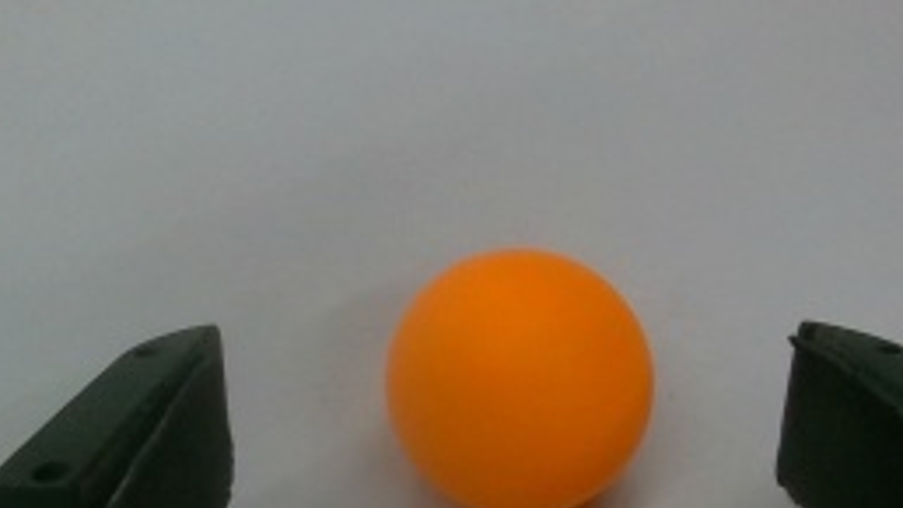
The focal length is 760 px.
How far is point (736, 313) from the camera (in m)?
0.15
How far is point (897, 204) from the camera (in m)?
0.17
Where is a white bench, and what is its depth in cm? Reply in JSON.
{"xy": [425, 96], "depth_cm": 17.3}
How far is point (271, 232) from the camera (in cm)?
15.0
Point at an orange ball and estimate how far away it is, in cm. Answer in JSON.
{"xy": [523, 383], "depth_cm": 9.9}
